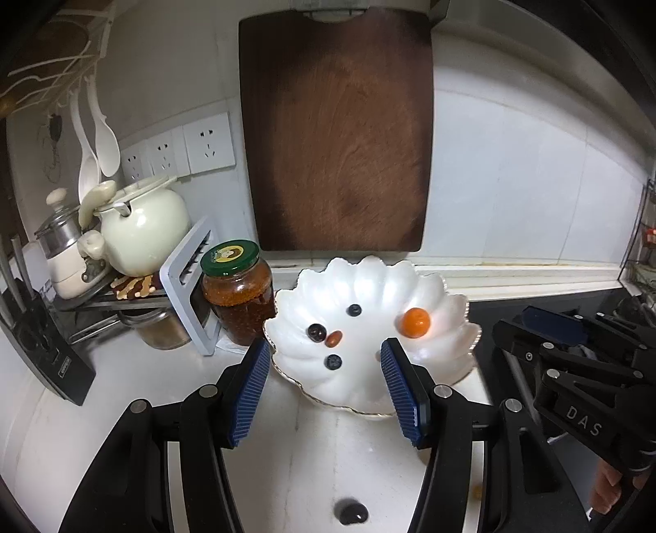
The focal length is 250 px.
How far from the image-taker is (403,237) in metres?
0.38

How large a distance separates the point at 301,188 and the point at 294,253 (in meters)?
0.14

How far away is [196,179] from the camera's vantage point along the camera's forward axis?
37.1 cm

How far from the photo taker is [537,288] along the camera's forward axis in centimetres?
43.0

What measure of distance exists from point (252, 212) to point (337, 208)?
0.15 m

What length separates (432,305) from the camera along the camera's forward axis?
379 millimetres

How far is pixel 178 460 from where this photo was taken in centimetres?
21.5

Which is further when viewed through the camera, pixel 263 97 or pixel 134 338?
pixel 134 338

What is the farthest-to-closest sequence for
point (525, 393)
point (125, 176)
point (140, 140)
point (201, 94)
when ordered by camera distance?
point (125, 176) > point (140, 140) > point (201, 94) > point (525, 393)

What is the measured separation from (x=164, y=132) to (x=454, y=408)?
1.624 feet

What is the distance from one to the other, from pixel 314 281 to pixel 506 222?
1.249ft

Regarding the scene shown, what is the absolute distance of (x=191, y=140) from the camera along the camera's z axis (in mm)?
325

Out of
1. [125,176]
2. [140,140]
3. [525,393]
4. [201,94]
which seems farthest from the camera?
[125,176]

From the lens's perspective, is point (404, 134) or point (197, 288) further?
point (197, 288)

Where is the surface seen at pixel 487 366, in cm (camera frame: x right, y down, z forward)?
(24.2, 13.1, 30.3)

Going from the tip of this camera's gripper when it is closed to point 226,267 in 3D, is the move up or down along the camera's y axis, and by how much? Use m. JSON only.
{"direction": "up", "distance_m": 0.048}

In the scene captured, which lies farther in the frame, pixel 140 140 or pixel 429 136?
pixel 140 140

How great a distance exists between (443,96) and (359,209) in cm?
23.0

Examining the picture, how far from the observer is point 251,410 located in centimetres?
8.3

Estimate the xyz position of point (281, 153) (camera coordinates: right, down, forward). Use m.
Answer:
(-0.061, -0.177, 0.321)

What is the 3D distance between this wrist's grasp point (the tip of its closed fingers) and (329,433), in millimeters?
196

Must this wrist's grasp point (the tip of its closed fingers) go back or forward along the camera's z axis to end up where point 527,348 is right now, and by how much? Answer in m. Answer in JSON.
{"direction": "back", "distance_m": 0.024}

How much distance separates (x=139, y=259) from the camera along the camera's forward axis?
0.28 metres

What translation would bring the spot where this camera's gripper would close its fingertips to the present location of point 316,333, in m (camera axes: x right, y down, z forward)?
(-0.012, 0.044, 0.222)

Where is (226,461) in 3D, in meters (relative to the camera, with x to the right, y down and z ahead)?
(-0.116, 0.217, 0.225)

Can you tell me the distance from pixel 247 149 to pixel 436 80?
0.30 metres

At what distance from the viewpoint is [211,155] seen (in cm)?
34.2
